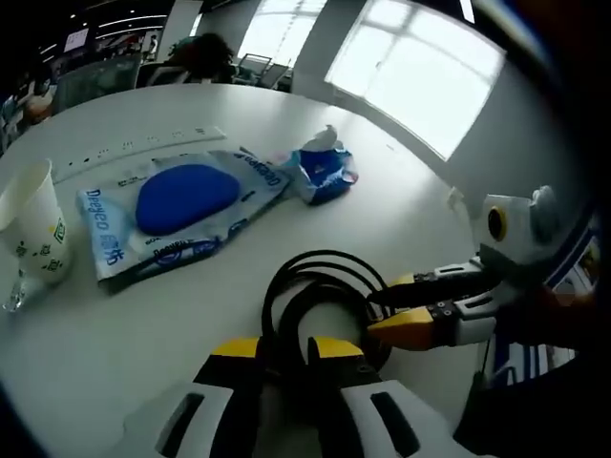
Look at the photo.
### In terms of distance from the camera, does point [314, 163] exceed point [225, 219]?
Yes.

### 9 centimeters — is point [165, 157] closer than that to the camera?
No.

### hey which is further back, point [263, 262] or point [341, 199]
Measured from the camera, the farther of point [263, 262] and point [341, 199] is point [341, 199].

### Need the farther of point [453, 178] and point [192, 112] from the camera.
When point [453, 178] and point [192, 112] are compared by camera distance, the farther is point [453, 178].

### how far point [314, 163] from point [165, 157]
In cm, please. A rough figure will do.
The distance separating point [314, 163] and point [165, 157] is roughly 19 centimeters.

